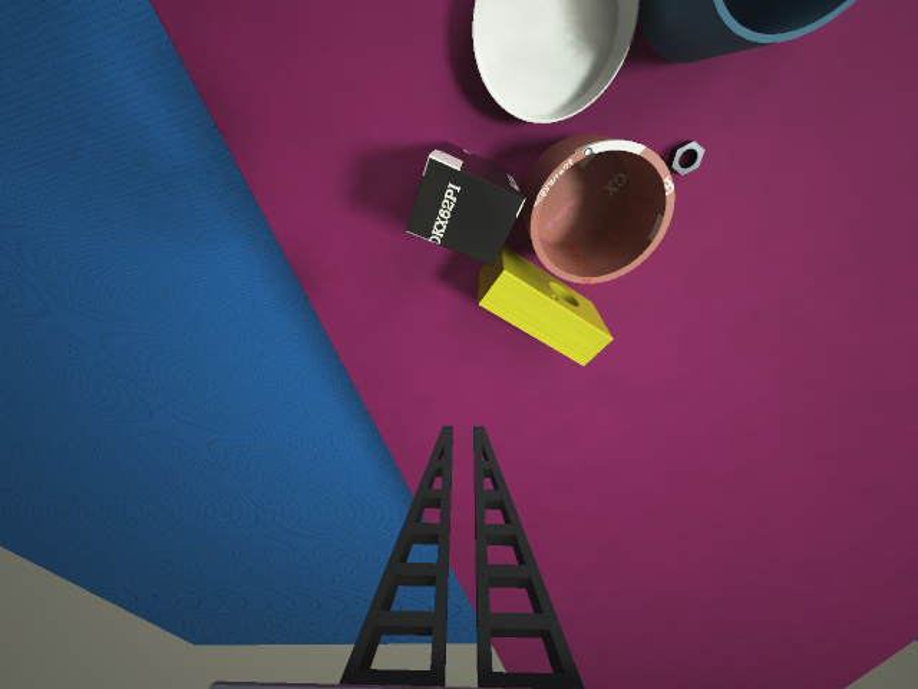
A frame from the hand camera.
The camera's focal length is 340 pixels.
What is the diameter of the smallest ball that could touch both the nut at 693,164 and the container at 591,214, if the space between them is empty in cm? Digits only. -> 2.4
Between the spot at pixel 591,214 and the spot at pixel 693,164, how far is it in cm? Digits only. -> 7.4
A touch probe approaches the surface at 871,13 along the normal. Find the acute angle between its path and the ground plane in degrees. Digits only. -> 90
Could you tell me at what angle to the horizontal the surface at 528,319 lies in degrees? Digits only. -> 0
